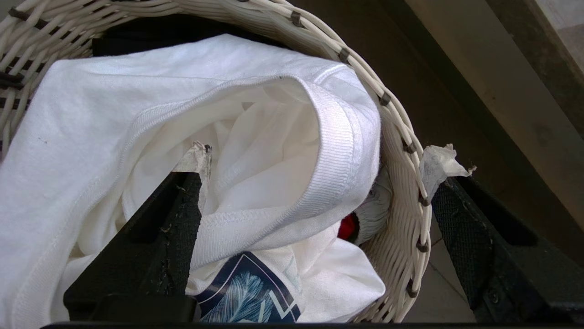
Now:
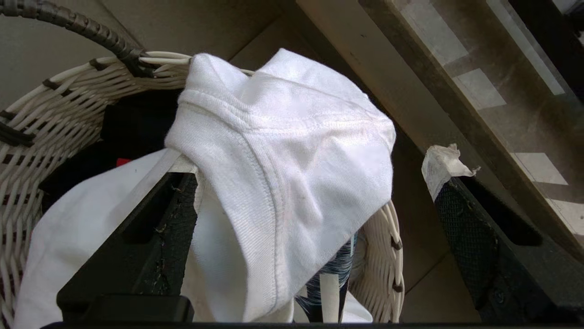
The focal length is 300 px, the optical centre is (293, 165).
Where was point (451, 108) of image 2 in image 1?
[518, 25]
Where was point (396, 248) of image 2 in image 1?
[423, 204]
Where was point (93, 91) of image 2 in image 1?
[72, 21]
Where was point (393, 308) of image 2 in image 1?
[416, 267]
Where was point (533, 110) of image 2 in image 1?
out of view
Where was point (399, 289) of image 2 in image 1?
[424, 248]
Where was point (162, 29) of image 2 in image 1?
out of view
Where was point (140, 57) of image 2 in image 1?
out of view
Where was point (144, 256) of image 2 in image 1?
on the gripper
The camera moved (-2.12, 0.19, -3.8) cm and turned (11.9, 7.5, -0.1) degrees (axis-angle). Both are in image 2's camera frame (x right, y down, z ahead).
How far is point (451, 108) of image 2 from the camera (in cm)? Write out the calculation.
Same point in image 1: (518, 25)
Lens distortion: small
With the camera's turn undone = (518, 25) rotated by (-11.9, -7.5, 0.1) degrees = (450, 103)
Parallax in y = 103 − 108 = -5 px, too small to triangulate
Depth by eye ≈ 34.4 cm
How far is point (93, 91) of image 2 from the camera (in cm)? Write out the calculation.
Same point in image 1: (72, 21)
Lens distortion: small
With the camera's turn undone = (72, 21) rotated by (-11.9, -7.5, 0.1) degrees = (26, 80)
Parallax in x = 26 − 93 = -67 px
Pixels from centre = 26 − 293 = -267 px
Depth = (focal length × move right − pixels from centre × move ahead) / parallax = (300 × (-2.12) − (-267) × (-3.8)) / (-67) = (-636 − 1014.6) / (-67) = -1650.6 / (-67) = 24.6 cm
